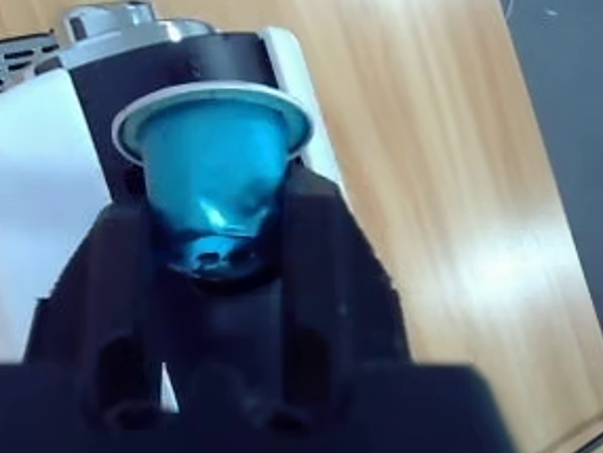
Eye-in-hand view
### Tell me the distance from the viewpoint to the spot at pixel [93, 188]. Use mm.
about 129 mm

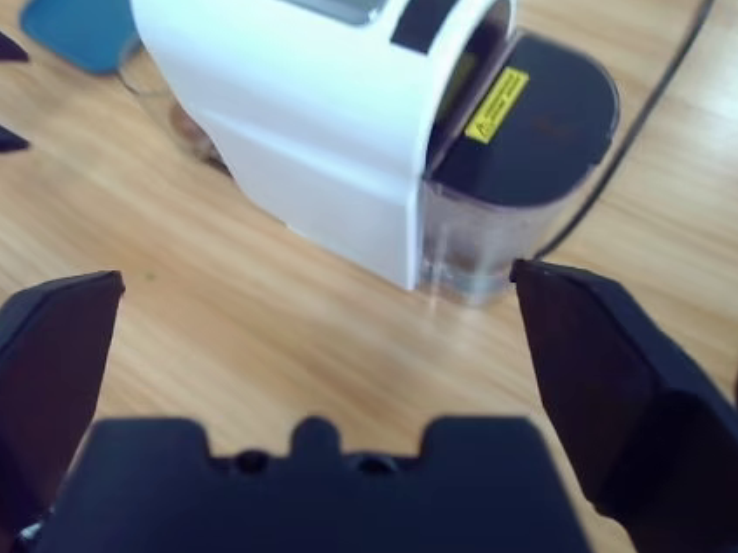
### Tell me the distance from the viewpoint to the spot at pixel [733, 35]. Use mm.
about 486 mm

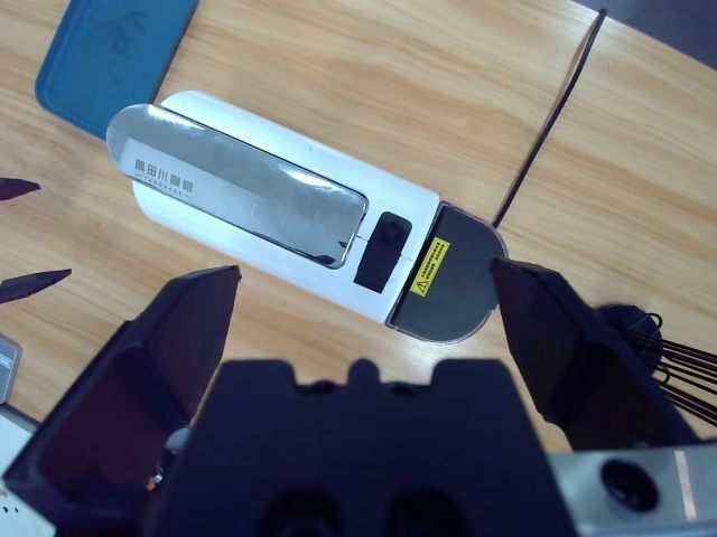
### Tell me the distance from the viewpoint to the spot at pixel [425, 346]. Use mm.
about 426 mm

